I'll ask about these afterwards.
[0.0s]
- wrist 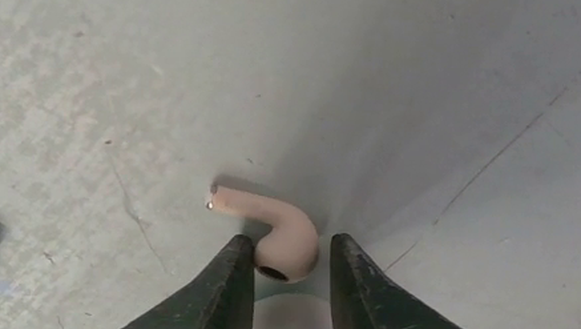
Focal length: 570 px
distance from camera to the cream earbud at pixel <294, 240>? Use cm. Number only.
14.5

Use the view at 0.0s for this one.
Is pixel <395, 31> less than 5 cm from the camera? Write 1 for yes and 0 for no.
0

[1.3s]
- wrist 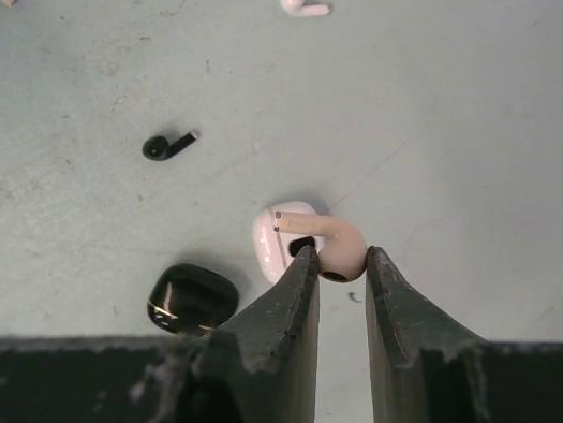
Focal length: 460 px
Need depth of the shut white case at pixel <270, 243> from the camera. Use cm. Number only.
29.4

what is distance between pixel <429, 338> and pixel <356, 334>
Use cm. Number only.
28.5

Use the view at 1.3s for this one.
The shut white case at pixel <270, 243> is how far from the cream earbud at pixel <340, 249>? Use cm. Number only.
15.2

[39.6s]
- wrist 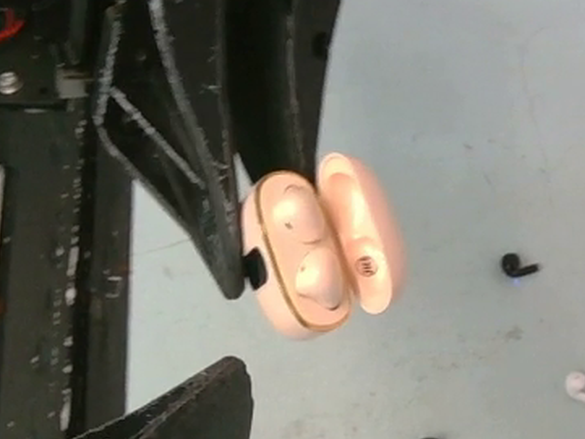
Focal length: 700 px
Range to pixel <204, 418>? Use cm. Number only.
12.0

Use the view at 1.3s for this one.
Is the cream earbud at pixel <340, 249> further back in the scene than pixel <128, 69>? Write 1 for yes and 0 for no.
0

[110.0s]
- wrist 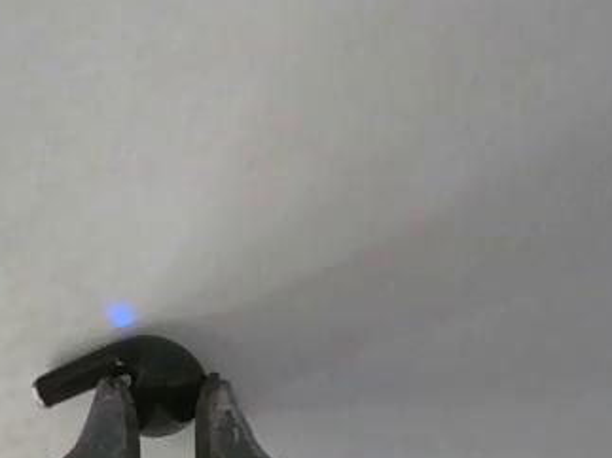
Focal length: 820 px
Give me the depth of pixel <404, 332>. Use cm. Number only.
14.8

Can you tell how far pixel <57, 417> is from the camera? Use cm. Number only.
14.9

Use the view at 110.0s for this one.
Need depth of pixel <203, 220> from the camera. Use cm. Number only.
14.1

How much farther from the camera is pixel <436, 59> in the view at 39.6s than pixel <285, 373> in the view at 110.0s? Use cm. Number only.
42.3

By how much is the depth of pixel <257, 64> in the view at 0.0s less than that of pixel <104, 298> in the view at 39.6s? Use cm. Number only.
36.6

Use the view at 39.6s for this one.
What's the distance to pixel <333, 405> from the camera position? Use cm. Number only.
46.4

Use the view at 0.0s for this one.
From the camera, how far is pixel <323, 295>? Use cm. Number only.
15.7

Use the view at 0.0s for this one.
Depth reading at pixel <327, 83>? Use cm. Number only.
12.5

